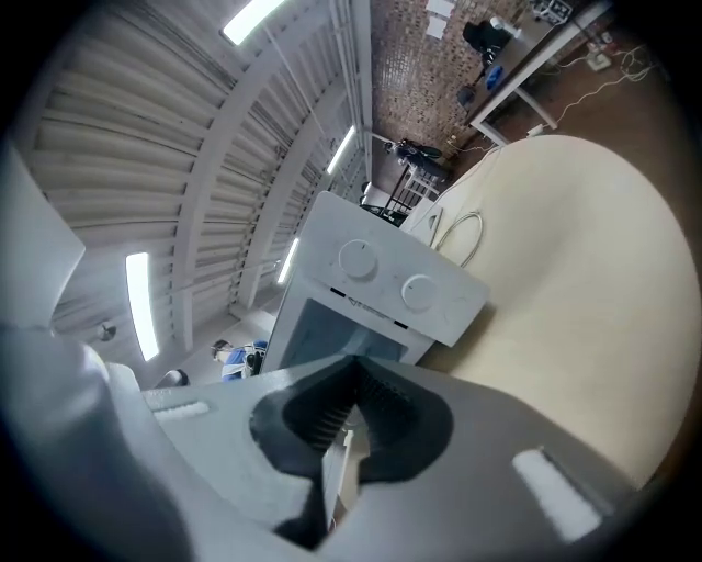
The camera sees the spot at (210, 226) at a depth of 1.78 metres.
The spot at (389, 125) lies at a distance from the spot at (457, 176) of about 2.21 metres.
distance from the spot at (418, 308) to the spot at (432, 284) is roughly 0.03 metres
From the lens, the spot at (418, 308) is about 0.17 metres away.
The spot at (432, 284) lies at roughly 0.16 metres from the camera.
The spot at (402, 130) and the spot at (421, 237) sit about 4.37 metres from each other.
